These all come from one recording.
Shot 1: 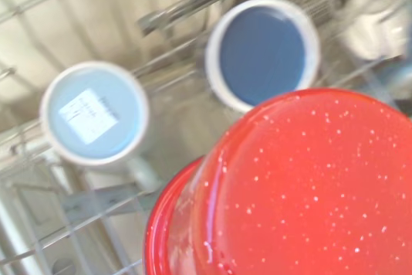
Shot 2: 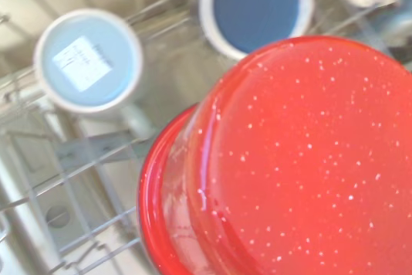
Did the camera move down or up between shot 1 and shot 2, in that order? down
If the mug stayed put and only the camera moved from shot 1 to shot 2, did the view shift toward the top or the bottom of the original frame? the bottom
